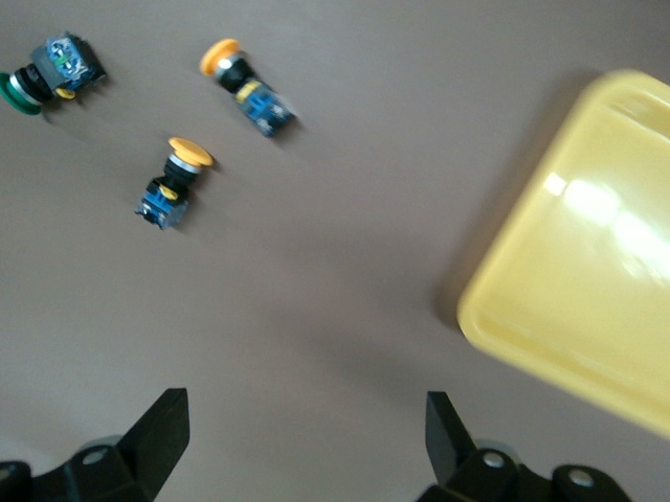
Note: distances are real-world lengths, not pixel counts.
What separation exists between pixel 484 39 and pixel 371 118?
113 mm

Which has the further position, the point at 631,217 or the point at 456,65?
the point at 631,217

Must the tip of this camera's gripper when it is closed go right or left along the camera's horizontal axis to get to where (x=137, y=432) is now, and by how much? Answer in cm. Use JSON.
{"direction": "left", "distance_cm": 4.8}

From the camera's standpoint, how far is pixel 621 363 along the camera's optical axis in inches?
16.06

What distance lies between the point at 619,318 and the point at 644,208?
0.358 feet

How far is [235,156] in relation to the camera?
14.75 inches

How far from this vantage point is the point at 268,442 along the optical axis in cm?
45.6

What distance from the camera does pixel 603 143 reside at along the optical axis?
0.351 meters

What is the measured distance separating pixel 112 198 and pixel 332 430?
0.333 m

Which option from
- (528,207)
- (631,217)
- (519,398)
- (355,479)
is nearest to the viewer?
(528,207)

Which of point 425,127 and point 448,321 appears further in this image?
point 448,321

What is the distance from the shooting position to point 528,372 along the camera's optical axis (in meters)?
0.416

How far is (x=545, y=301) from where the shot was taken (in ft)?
1.291

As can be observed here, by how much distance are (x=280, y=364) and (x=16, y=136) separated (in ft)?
1.106

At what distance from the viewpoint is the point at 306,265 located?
399 millimetres

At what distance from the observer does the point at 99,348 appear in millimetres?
435

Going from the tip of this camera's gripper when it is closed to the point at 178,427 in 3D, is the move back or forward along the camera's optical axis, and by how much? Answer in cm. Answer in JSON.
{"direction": "back", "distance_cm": 2.3}

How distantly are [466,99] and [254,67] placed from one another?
0.187 meters

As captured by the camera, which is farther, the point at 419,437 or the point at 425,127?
the point at 419,437

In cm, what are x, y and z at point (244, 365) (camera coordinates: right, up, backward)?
(-9.9, -12.1, -43.1)

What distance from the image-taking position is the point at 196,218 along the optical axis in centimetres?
39.2

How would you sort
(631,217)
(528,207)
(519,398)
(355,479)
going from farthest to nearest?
1. (355,479)
2. (519,398)
3. (631,217)
4. (528,207)

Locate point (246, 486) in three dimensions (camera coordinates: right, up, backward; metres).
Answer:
(-0.107, -0.277, -0.474)

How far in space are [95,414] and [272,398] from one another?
0.208 metres

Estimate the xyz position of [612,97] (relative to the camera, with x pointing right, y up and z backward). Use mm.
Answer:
(220, 124, -320)

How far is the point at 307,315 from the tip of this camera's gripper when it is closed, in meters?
0.249

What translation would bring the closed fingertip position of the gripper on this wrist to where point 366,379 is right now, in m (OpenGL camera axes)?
(0.042, -0.074, -0.264)
